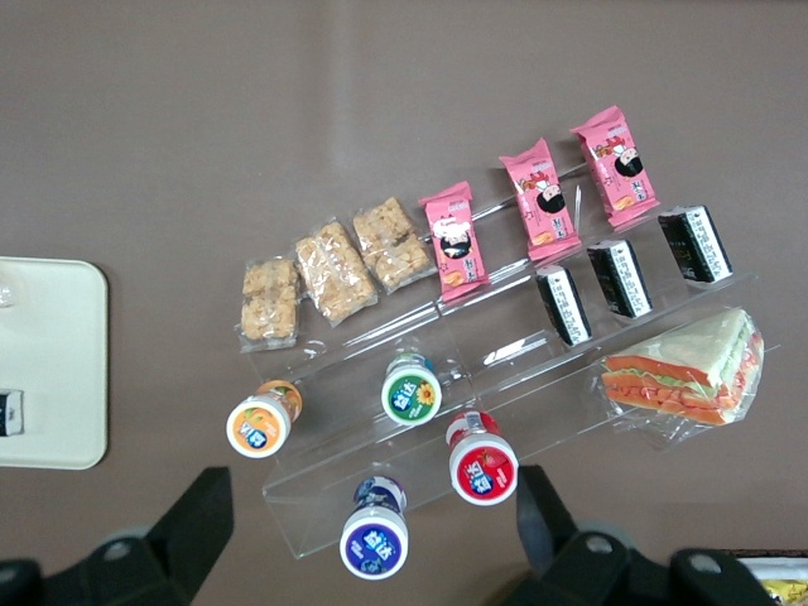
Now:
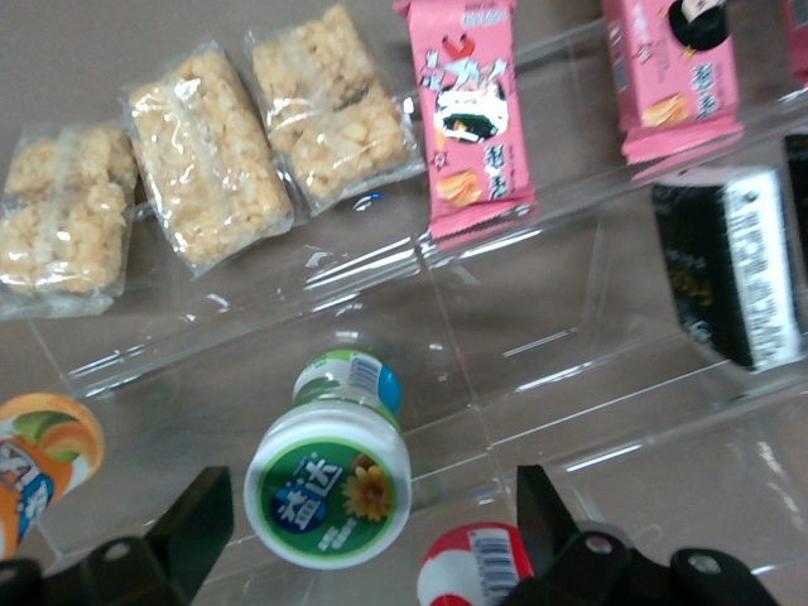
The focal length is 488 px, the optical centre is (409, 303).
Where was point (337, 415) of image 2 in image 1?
[414, 367]
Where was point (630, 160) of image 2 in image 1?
[532, 259]
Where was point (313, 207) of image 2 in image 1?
[387, 291]
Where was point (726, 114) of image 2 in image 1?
[571, 236]
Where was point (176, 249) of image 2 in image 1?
[324, 314]
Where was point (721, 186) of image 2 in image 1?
[547, 276]
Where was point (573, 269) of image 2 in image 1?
[518, 311]
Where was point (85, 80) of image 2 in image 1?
[272, 237]
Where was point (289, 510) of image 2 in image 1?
[398, 402]
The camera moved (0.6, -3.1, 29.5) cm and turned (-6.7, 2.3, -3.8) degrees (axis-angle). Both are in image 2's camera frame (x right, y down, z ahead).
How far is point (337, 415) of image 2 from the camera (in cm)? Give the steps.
Match in image 1: (414, 367)
Lens distortion: small
With the camera's turn undone = (414, 367) rotated by (6.7, -2.3, 3.8) degrees = (392, 309)
Parallax in y = 309 - 415 = -106 px
Pixels from centre = 309 - 303 = 6 px
Depth = (focal length * move down - pixels from centre * move ahead) / parallax = (488 * (-3.1) - 6 * 29.5) / (-106) = (-1512.8 - 177) / (-106) = -1689.8 / (-106) = 15.9 cm
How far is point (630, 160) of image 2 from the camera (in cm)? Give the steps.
Match in image 1: (532, 259)
Lens distortion: small
With the camera's turn undone = (532, 259) rotated by (6.7, -2.3, 3.8) degrees = (518, 209)
Parallax in x = 518 - 630 = -112 px
Pixels from centre = 518 - 409 = 109 px
Depth = (focal length * move right - pixels from centre * move ahead) / parallax = (488 * 0.6 - 109 * 29.5) / (-112) = (292.8 - 3215.5) / (-112) = -2922.7 / (-112) = 26.1 cm
